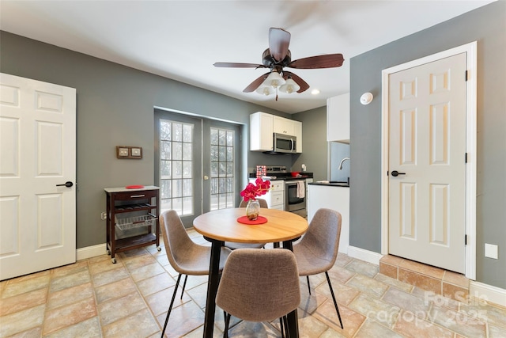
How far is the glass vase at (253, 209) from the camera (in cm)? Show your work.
Endpoints: (252, 199), (252, 220)
True size ≈ 16.4 cm
Size in the image = 220 - 199 = 21 px
Focal length ≈ 200 px
Distance from the camera = focal length · true size / size in the image = 200 · 16.4 / 21 = 156.2 cm
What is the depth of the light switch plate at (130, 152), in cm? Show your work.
Endpoints: (116, 152), (142, 153)
True size ≈ 36.8 cm
Size in the image = √((142 - 116)² + (153 - 152)²) = 26 px
Distance from the camera = focal length · true size / size in the image = 200 · 36.8 / 26 = 283.1 cm
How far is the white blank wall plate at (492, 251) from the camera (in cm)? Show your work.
Endpoints: (491, 244), (491, 258)
True size ≈ 12.4 cm
Size in the image = 258 - 244 = 14 px
Distance from the camera = focal length · true size / size in the image = 200 · 12.4 / 14 = 177.1 cm
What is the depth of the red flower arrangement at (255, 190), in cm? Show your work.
Endpoints: (240, 196), (270, 181)
True size ≈ 25.5 cm
Size in the image = √((270 - 240)² + (196 - 181)²) = 34 px
Distance from the camera = focal length · true size / size in the image = 200 · 25.5 / 34 = 150.0 cm
